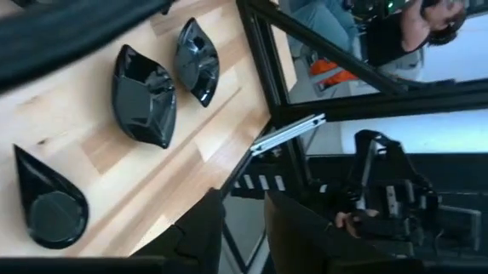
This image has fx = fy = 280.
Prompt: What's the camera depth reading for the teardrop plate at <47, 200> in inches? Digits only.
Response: 8.6

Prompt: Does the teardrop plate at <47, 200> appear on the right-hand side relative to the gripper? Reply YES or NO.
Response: NO

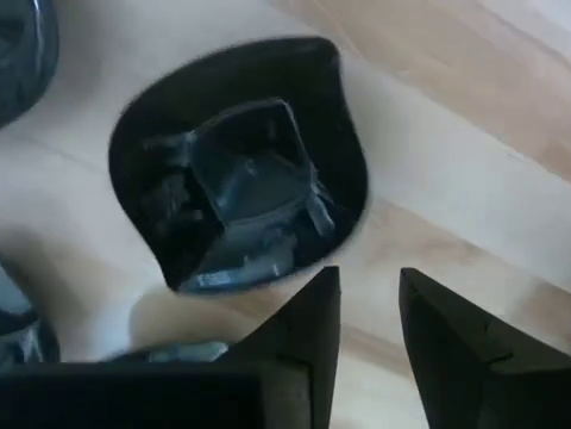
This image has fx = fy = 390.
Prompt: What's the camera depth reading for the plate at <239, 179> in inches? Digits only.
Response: 5.0

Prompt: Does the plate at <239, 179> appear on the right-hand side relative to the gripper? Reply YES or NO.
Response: NO

